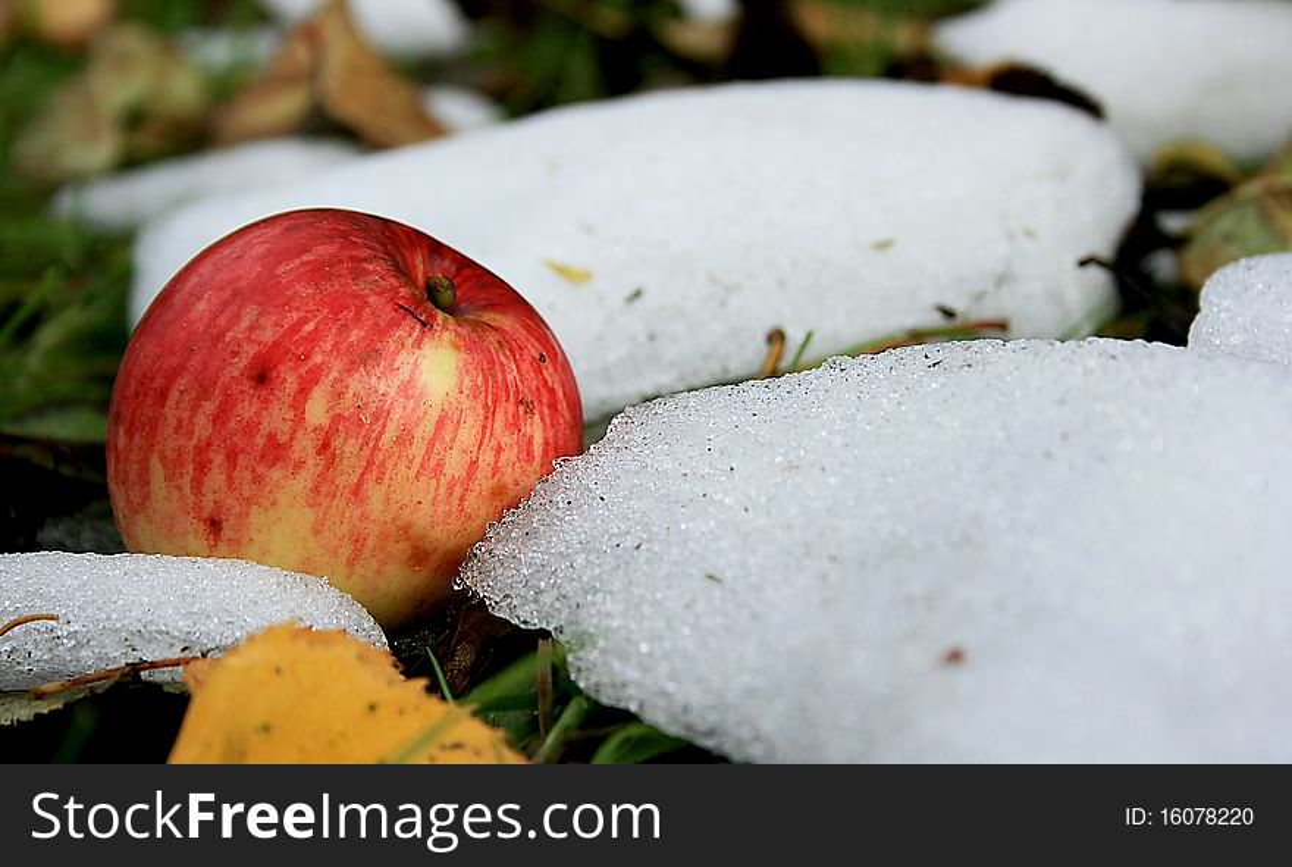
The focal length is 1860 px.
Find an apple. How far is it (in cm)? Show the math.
Position in the image: (336, 407)
Edge pixels: (112, 416), (579, 398)
Size in pixels = sqrt((579 - 112)^2 + (416 - 398)^2) = 467 px
Real size ≈ 6.4 cm
Distance from the camera = focal length * real size / size in pixels = 1860 * 6.4 / 467 = 25.5 cm
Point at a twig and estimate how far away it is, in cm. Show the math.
Position in the image: (928, 335)
Edge pixels: (812, 365), (1007, 322)
Size in pixels = sqrt((1007 - 812)^2 + (365 - 322)^2) = 200 px
Real size ≈ 3.4 cm
Distance from the camera = focal length * real size / size in pixels = 1860 * 3.4 / 200 = 31.6 cm
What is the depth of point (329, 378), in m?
0.250
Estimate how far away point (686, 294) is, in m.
0.327
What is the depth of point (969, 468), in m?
0.233
